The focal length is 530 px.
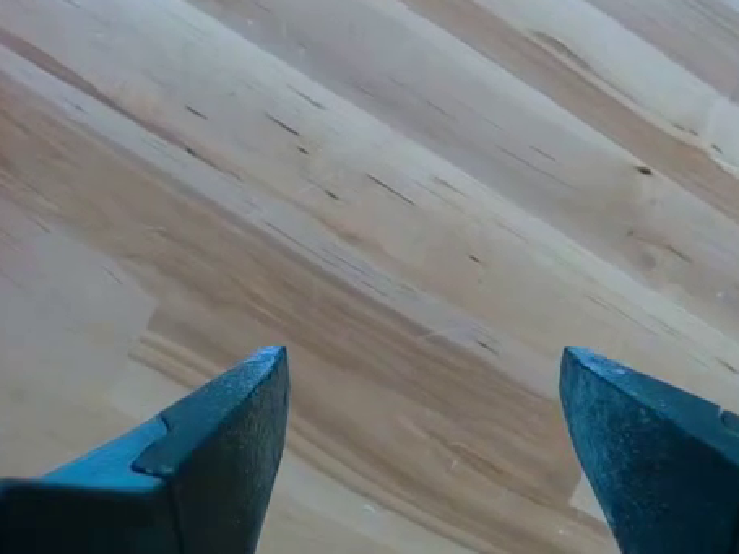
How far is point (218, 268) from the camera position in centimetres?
18.6

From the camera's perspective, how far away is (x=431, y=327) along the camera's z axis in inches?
7.71

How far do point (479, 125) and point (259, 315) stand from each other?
0.358ft

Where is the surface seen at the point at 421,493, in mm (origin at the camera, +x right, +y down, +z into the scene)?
(19, 79, 193)

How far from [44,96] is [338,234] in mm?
109

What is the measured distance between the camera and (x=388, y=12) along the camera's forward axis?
0.197 metres

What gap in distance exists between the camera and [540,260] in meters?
0.203

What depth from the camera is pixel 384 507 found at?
19.1cm

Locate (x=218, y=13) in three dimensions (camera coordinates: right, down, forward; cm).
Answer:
(-5.4, -9.4, 18.8)

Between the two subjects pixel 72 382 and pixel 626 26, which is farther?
pixel 626 26

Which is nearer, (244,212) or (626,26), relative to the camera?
(244,212)

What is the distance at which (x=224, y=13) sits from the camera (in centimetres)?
18.9

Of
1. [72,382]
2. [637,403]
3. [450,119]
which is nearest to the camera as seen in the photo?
[637,403]

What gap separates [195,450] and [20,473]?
0.492 ft

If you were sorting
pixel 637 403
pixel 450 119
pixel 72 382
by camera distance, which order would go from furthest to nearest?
pixel 450 119
pixel 72 382
pixel 637 403

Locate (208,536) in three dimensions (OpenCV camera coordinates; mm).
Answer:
(-21, 34, 69)

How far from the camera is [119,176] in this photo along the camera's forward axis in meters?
0.182

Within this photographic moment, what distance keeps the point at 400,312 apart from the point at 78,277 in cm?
11.1

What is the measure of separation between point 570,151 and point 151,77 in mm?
158

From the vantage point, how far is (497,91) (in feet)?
0.665

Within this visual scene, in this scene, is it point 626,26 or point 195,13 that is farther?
point 626,26

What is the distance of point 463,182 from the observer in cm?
19.9

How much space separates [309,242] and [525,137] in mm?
93
